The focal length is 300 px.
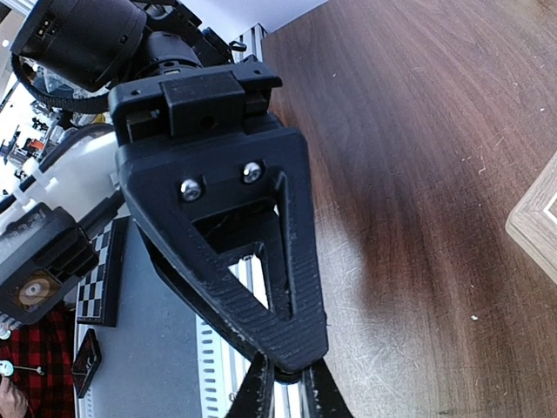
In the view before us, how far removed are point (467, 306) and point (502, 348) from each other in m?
0.044

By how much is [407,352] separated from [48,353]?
98.7 cm

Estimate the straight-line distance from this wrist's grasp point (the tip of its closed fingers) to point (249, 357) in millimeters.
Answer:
19

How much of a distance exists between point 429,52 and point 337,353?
1.073 ft

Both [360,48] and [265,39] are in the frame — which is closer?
[360,48]

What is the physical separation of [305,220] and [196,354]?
0.937ft

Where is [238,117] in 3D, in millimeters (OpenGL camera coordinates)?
(-16, 32, -100)

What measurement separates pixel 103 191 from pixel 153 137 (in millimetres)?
40

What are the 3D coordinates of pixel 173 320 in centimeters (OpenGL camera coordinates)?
(-14.0, -14.4, -34.2)

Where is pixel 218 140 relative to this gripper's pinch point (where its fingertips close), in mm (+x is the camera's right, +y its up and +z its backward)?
(-23, 77, -6)

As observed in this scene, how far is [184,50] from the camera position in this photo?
0.156 metres

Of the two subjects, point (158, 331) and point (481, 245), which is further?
point (158, 331)

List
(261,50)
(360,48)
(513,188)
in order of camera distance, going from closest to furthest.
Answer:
(513,188)
(360,48)
(261,50)

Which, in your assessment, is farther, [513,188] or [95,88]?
[513,188]

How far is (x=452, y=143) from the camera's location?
0.233 metres

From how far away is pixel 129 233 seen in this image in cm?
48.3

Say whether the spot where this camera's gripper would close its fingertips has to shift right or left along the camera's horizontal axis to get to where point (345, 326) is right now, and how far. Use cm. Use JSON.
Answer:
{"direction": "right", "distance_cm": 5.1}

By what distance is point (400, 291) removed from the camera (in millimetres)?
217

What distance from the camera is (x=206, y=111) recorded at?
3.61 inches

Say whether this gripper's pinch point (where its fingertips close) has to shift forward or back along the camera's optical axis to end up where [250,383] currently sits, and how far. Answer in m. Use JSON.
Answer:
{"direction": "back", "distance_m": 0.022}

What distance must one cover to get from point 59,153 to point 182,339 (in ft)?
0.971

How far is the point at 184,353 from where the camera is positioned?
0.314 metres

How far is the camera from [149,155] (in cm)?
8.7

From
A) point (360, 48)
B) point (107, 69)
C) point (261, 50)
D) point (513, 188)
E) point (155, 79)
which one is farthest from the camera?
point (261, 50)

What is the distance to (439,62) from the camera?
0.266 m

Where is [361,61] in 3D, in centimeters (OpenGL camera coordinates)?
(9.8, 18.1, -32.9)

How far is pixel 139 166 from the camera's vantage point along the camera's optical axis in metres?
0.083
